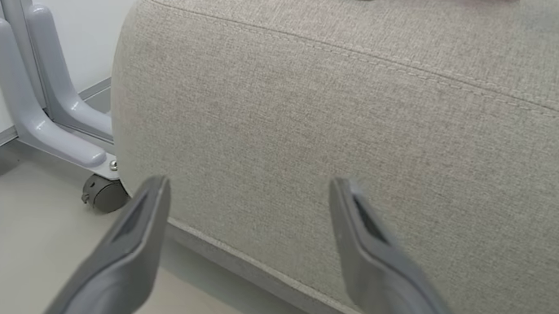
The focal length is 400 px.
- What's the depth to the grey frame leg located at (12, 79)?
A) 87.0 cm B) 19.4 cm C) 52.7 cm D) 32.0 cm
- C) 52.7 cm
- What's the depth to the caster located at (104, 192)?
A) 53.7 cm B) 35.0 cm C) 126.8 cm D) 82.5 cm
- A) 53.7 cm
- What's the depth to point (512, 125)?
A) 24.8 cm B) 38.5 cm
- A) 24.8 cm
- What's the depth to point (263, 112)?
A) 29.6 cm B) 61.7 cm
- A) 29.6 cm
